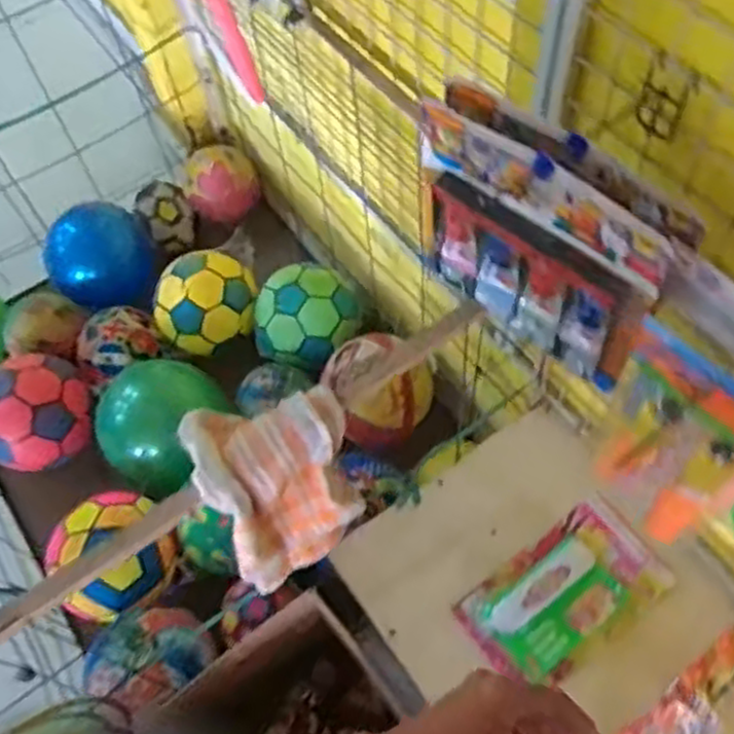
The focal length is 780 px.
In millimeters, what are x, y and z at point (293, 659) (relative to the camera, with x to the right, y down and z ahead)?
(-108, 429, 1168)

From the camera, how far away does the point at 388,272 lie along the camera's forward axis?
1.411 m

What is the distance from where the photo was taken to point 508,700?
0.493 metres

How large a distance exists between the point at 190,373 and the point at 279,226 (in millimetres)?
445

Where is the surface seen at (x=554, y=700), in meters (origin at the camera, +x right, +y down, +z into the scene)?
(0.121, 0.214, 0.509)

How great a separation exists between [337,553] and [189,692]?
11.11 inches

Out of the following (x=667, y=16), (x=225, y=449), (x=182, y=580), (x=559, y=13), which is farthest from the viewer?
(x=182, y=580)

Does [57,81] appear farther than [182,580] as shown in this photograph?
Yes

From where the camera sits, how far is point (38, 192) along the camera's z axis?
164.8 cm

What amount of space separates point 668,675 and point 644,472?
0.430 meters

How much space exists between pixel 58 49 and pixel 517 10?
1.095 meters

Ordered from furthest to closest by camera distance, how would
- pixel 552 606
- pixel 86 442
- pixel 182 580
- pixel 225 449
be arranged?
1. pixel 86 442
2. pixel 182 580
3. pixel 552 606
4. pixel 225 449

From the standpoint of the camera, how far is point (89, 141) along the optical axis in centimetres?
162.9

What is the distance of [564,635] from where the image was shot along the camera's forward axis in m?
0.961

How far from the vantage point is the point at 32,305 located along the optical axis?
1538mm

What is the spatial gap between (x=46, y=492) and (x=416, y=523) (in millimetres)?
783

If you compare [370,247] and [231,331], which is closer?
[370,247]

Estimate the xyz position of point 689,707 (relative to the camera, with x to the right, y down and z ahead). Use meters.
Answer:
(0.370, 0.390, 0.903)

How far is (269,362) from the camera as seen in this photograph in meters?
1.431

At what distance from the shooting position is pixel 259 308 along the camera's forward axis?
148.0 cm

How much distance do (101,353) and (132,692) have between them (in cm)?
63.3

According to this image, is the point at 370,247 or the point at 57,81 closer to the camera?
the point at 370,247

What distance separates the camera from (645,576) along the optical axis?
100.8cm
